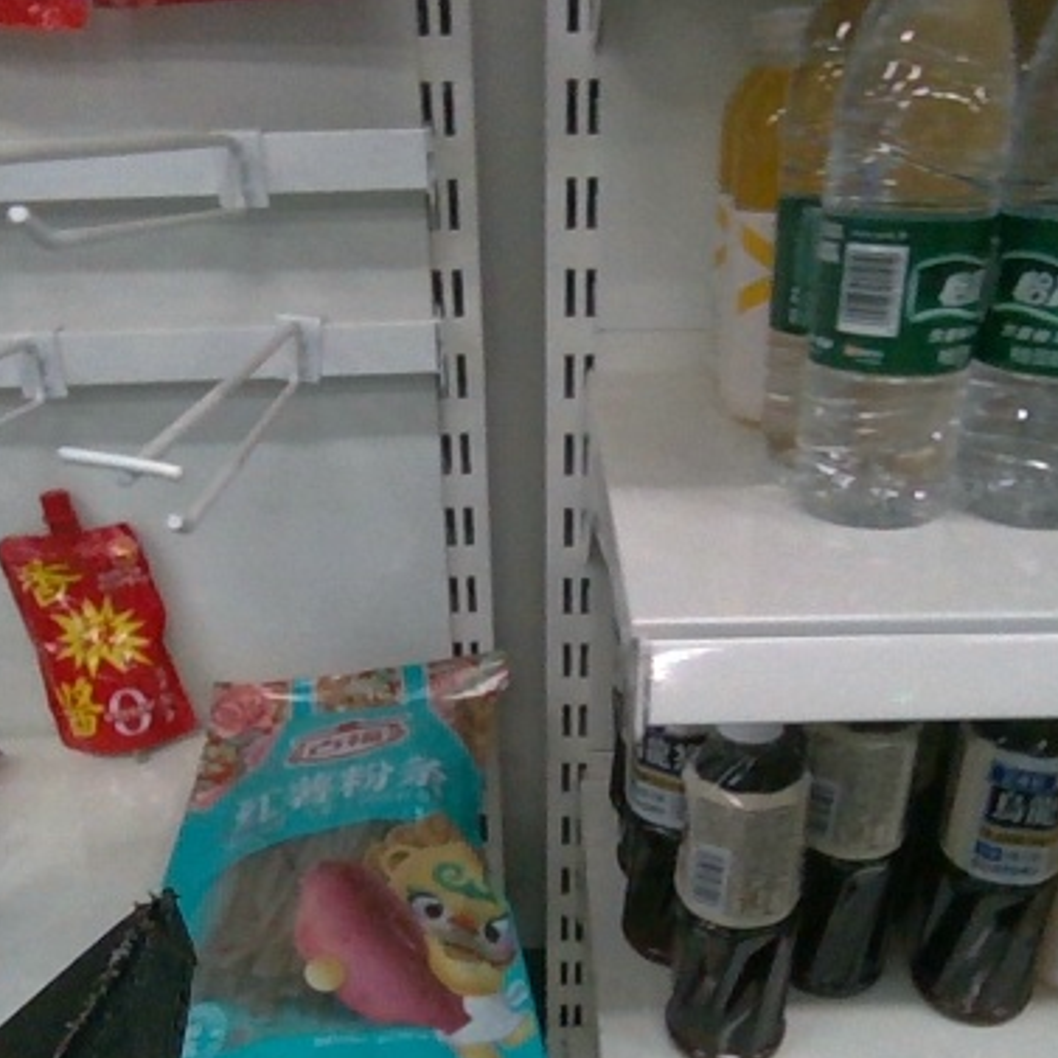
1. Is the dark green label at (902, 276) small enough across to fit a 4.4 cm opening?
No
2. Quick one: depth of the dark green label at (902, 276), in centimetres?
The camera is 40.2 cm from the dark green label at (902, 276).
